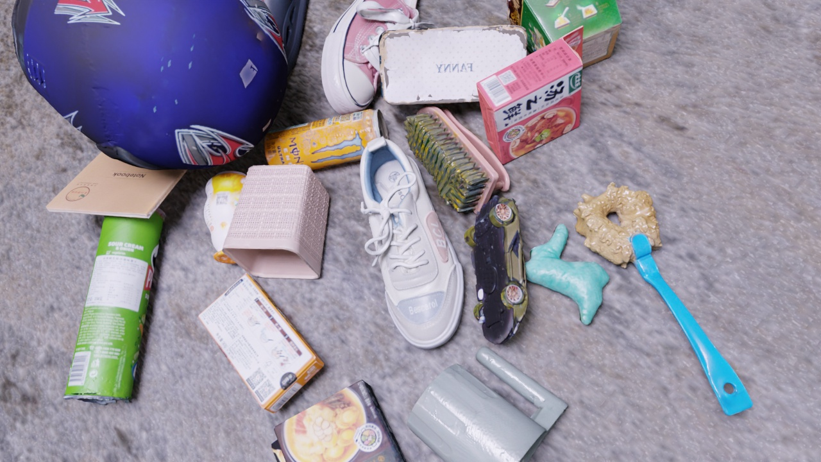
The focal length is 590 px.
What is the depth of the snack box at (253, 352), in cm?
65.2
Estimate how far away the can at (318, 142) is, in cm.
72.5
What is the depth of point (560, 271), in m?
0.60
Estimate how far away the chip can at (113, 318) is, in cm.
70.0
